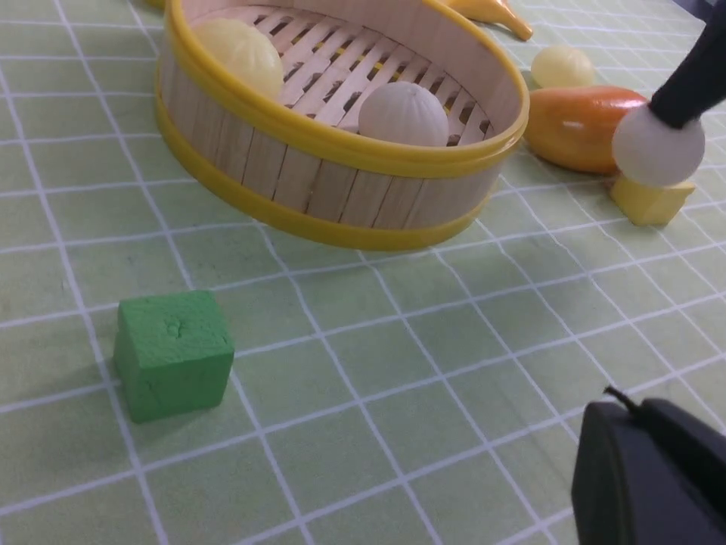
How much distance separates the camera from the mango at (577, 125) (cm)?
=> 48.1
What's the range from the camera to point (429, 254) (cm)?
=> 38.8
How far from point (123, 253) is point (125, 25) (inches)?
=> 8.5
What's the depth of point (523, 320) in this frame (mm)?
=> 373
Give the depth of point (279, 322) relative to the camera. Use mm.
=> 316
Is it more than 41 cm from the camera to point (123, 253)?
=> No.
